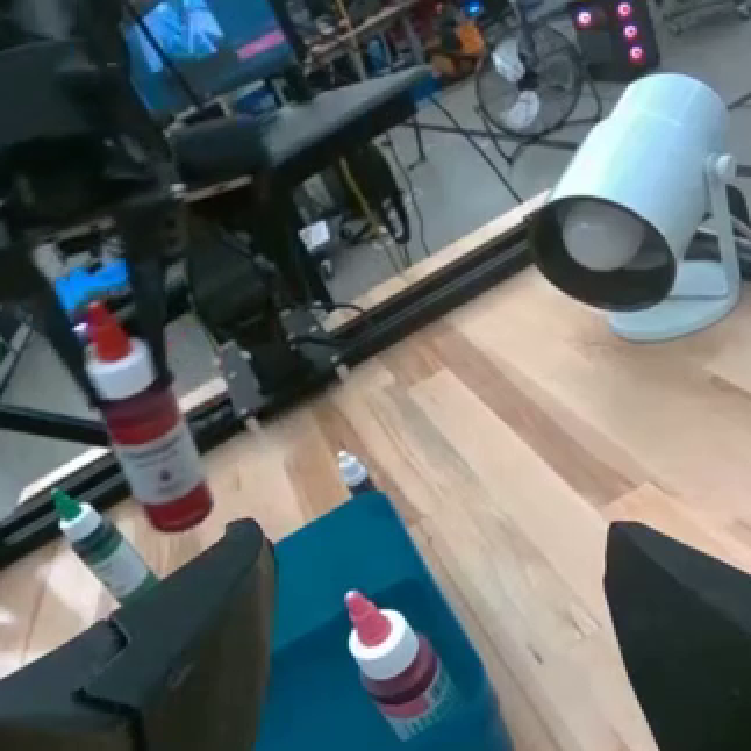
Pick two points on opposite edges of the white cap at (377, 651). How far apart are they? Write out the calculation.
True span ≈ 2.7 cm
Endpoints: (358, 666), (408, 629)
Span in the image = √((408 - 358)² + (666 - 629)²) = 62 px
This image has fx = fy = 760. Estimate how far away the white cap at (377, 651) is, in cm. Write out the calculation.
Depth = focal length × true span / span in the image = 760 × 2.7 / 62 = 33.1 cm
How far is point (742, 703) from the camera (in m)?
0.074
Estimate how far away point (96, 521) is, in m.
0.574
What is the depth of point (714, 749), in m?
0.079
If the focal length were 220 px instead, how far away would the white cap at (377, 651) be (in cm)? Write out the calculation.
Depth = focal length × true span / span in the image = 220 × 2.7 / 62 = 9.6 cm
